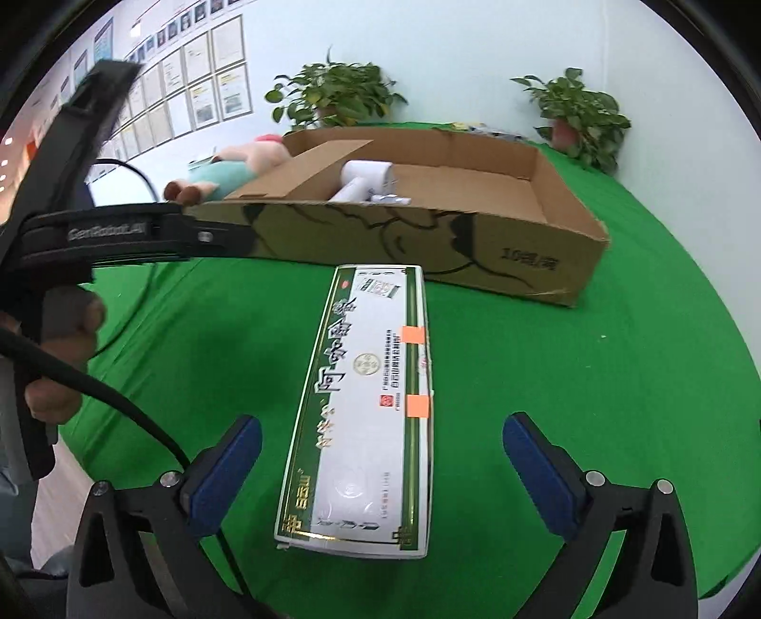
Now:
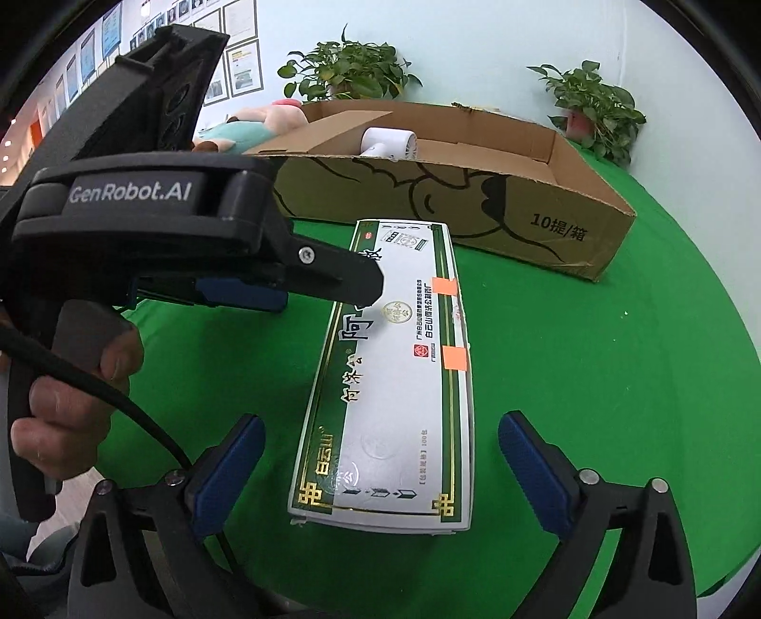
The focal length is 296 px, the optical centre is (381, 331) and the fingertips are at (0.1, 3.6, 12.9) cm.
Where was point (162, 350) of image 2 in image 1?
[162, 383]
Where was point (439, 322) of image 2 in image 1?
[405, 371]
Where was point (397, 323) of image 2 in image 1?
[366, 374]
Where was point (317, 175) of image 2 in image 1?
[294, 220]
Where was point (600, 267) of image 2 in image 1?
[575, 292]
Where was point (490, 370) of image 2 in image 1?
[456, 409]
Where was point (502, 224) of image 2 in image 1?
[473, 259]
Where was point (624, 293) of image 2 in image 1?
[602, 315]
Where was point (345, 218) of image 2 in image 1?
[326, 259]
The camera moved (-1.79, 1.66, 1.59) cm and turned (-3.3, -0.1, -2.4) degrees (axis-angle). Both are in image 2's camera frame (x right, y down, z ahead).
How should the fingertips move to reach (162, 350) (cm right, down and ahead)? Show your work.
Same point in image 1: (162, 383)
Lens distortion: too large to triangulate
Depth ≈ 17.7 cm
Right of the camera ≈ -16.4 cm
Down from the camera ≈ 1.4 cm
Offset = (right, down, depth) - fingertips = (-16.4, 1.4, 17.7) - (0.1, 3.6, 12.9) = (-16.5, -2.2, 4.8) cm
If I closed now, would that point be between the fingertips? no
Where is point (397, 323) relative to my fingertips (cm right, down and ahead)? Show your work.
Same point in image 1: (366, 374)
Lens distortion: small
With the camera's turn undone = (366, 374) rotated by (3.3, 0.1, 2.4) degrees = (365, 356)
Parallax in y = 356 - 323 = 33 px
Pixels from centre = 356 - 331 = 25 px
Depth = (focal length * move down - pixels from centre * move ahead) / parallax = (296 * 1.66 - 25 * 1.59) / 33 = (491.36 - 39.75) / 33 = 451.61 / 33 = 13.7 cm
Right of the camera = (x - centre x) * depth / focal length = (397 - 381) * 13.7 / 296 = 0.7 cm
Down from the camera = (y - centre y) * depth / focal length = (323 - 331) * 13.7 / 296 = -0.4 cm
Offset = (right, down, depth) - fingertips = (0.7, -0.4, 13.7) - (0.1, 3.6, 12.9) = (0.6, -4.0, 0.8) cm
If I closed now, would that point be between the fingertips? no
